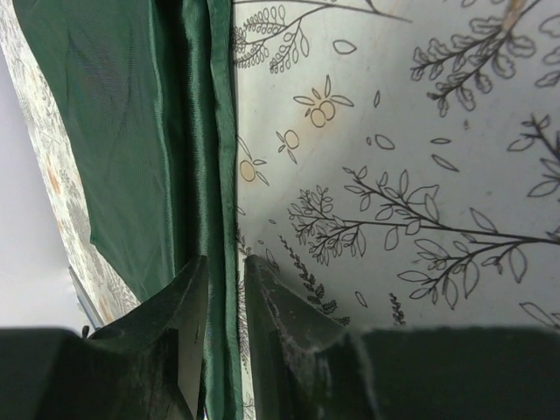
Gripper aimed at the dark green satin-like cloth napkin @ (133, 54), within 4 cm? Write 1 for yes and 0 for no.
0
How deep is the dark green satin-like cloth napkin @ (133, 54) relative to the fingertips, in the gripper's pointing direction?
0.082 m.
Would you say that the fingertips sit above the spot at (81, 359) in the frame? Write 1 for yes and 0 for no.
1.
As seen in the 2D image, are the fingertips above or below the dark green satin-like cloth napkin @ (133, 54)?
Below.
